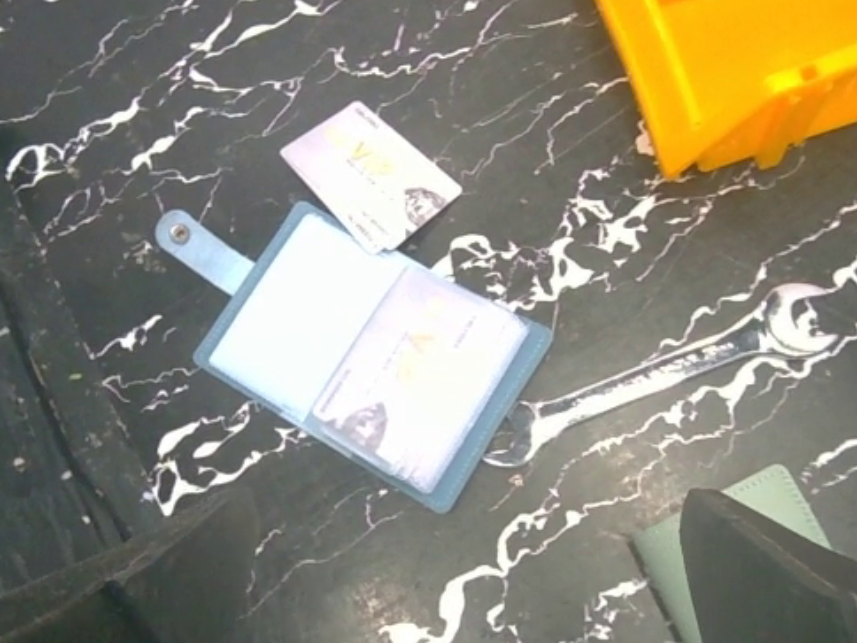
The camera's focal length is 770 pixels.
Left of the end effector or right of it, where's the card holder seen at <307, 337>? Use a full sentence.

To grasp the card holder seen at <307, 337>, the jaws have to slide left.

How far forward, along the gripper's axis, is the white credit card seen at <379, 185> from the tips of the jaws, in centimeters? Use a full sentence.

Only counting the approach direction, the white credit card seen at <379, 185> is forward of the fingertip plane by 27.3 centimeters.

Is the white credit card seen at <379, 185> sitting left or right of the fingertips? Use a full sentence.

For alignment with the white credit card seen at <379, 185>, the direction of travel is left.

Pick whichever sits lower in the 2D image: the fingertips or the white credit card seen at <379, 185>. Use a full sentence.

In the 2D image, the fingertips appear lower than the white credit card seen at <379, 185>.

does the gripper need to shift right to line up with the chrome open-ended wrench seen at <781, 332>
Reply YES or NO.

YES

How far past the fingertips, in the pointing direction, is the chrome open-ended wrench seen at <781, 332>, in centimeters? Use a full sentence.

The approach-axis offset between the TCP and the chrome open-ended wrench seen at <781, 332> is 18.2 centimeters.

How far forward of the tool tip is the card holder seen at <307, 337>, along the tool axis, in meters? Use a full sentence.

The axial distance from the jaws to the card holder seen at <307, 337> is 0.198 meters.

